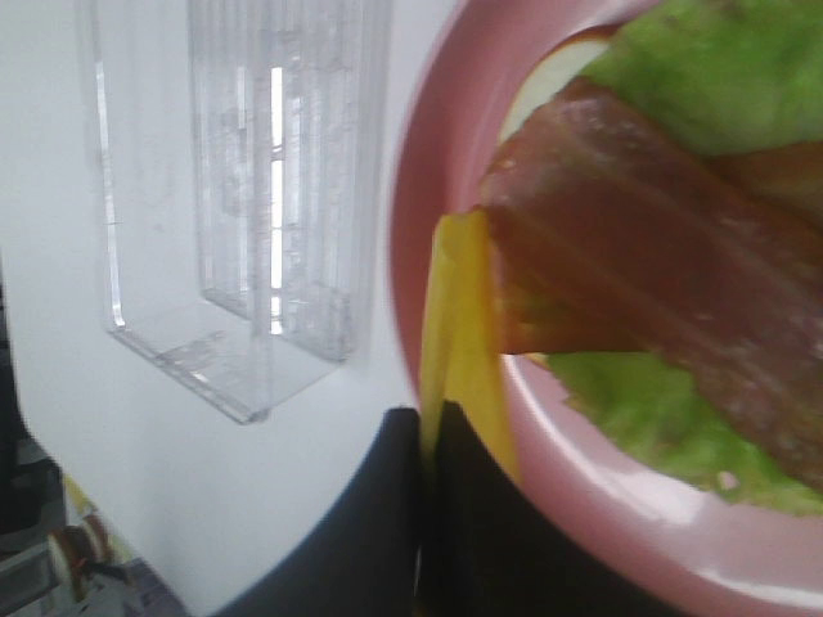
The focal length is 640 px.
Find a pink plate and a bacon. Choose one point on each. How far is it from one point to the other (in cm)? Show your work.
Pink plate: pixel (715, 558), depth ~ 18.3 cm
Bacon: pixel (626, 232), depth ~ 15.2 cm
Offset across the image ~ 9.6 cm
Depth offset = 18.3 - 15.2 = 3.1 cm
Total distance = sqrt(offset across the image**2 + depth offset**2) = sqrt(9.6**2 + 3.1**2) = 10.1 cm
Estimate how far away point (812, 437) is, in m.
0.13
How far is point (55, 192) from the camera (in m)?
0.47
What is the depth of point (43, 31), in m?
0.43
